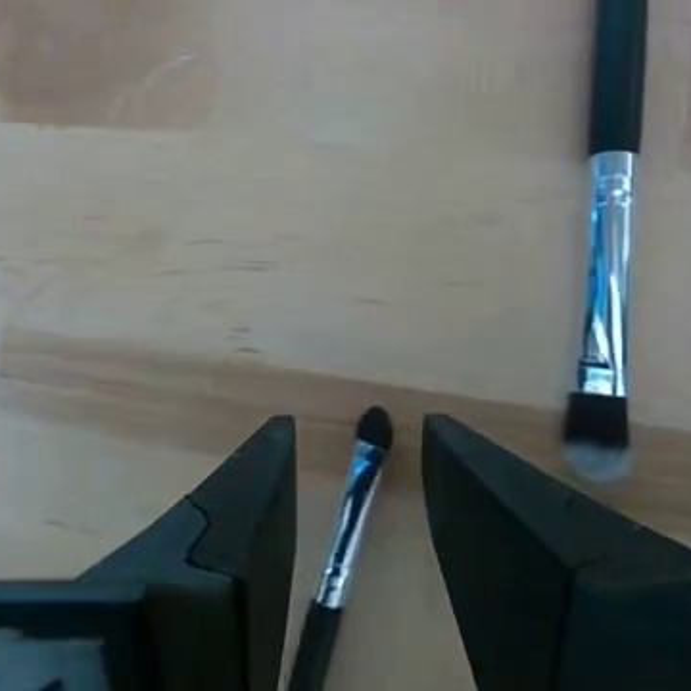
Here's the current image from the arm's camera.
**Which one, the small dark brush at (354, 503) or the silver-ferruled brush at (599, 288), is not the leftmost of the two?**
The silver-ferruled brush.

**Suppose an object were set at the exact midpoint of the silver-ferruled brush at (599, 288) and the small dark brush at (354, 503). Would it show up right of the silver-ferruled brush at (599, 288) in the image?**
No.

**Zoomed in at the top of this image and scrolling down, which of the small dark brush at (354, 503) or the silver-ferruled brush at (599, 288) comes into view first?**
The silver-ferruled brush.

